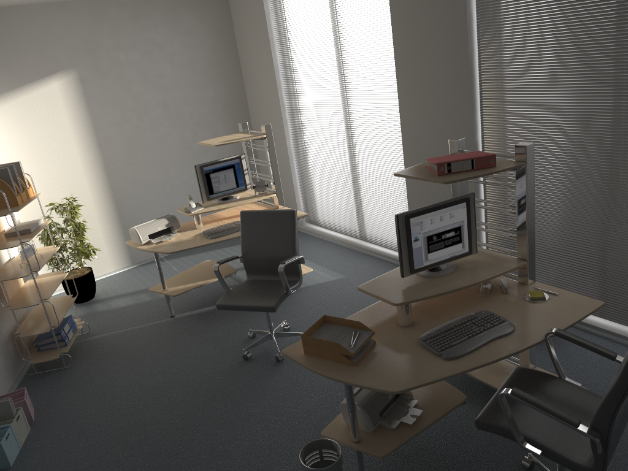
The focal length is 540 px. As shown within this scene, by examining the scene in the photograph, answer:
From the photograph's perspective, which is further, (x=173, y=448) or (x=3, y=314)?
(x=3, y=314)

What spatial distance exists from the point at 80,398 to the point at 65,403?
100mm

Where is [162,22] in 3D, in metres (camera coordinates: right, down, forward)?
(-1.73, -2.43, 6.22)

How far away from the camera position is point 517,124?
13.1ft

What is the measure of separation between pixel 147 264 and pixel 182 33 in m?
2.77

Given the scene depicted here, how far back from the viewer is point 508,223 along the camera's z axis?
433 cm

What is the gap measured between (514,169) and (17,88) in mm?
4973

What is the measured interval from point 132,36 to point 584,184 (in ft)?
16.1

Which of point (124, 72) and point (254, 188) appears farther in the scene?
point (124, 72)

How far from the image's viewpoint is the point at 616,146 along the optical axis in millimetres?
3449

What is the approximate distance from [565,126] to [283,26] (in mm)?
3449

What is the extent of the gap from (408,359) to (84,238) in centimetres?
426

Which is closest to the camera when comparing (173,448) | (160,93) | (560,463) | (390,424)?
(560,463)

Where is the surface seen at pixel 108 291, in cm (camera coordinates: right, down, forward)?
(-225, 62, 597)

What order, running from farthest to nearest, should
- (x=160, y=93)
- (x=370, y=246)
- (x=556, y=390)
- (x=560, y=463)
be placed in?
(x=160, y=93), (x=370, y=246), (x=556, y=390), (x=560, y=463)

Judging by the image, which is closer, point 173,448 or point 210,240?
point 173,448

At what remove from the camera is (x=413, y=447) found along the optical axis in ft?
10.2

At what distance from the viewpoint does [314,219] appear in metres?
6.72

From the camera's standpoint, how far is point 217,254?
6.58 metres

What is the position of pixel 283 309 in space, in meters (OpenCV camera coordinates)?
(-0.28, 0.67, 4.97)

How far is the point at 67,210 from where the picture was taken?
18.5ft

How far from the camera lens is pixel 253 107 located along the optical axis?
6.95 m

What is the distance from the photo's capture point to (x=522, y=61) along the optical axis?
379 centimetres
